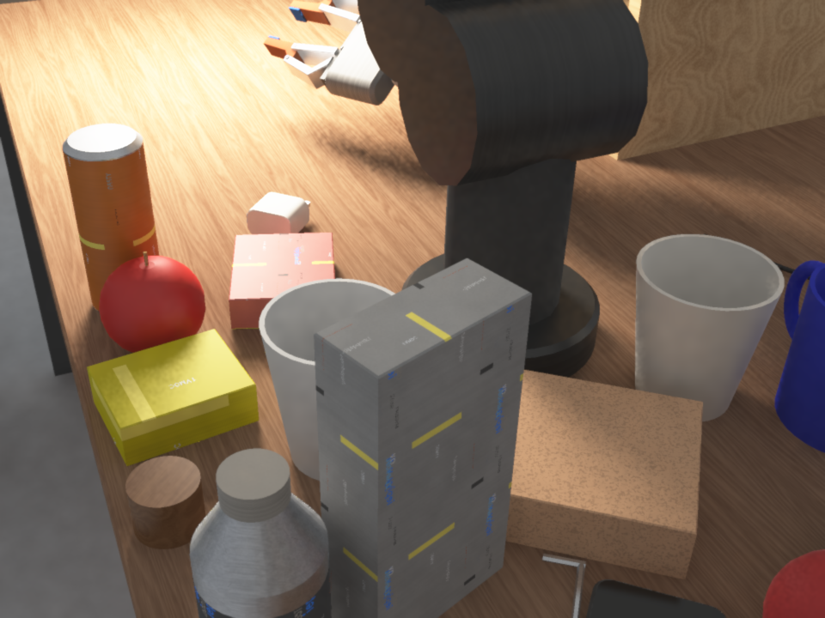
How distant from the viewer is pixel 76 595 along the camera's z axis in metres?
1.29

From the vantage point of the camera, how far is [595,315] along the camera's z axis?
69.0 cm

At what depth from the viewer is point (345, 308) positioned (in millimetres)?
607

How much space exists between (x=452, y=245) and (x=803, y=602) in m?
0.31

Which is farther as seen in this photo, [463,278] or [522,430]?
[522,430]

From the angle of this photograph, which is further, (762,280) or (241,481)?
(762,280)

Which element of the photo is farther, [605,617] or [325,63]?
[325,63]

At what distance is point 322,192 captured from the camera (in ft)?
2.96

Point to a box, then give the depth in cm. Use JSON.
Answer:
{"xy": [173, 396], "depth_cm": 61.2}

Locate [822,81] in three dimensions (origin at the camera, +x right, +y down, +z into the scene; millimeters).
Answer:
(430, -238, 1045)

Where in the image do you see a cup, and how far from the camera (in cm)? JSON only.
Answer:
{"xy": [699, 334], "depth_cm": 59.9}

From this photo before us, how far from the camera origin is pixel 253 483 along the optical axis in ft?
1.32

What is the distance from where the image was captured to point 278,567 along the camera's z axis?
409mm

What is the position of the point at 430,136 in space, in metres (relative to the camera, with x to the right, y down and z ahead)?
(0.011, -0.107, 0.614)

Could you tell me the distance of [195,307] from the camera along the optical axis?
26.56 inches

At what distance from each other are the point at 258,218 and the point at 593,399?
345 millimetres

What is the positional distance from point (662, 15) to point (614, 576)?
0.56 m

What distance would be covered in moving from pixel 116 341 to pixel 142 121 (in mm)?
417

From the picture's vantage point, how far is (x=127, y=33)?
1.24 m
